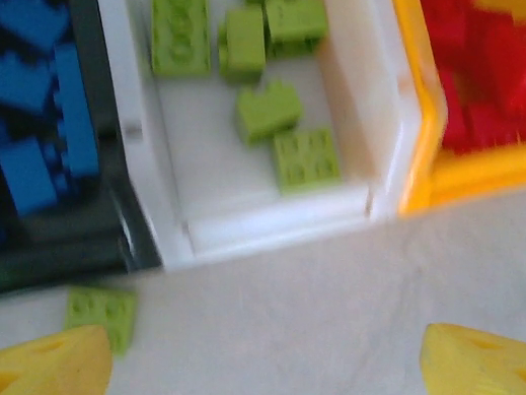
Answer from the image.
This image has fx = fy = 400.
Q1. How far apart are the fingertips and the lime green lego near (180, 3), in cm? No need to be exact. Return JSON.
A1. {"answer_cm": 20}

